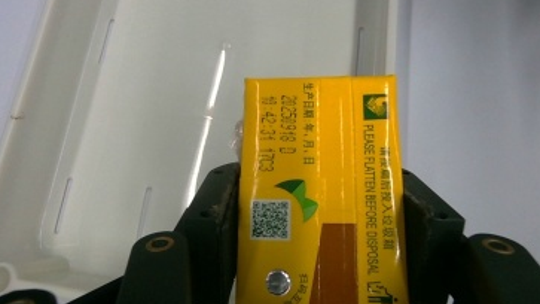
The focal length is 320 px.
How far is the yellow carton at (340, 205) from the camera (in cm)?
8.2
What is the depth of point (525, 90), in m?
0.187
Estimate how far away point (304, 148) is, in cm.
8.7
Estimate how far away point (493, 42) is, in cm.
19.5
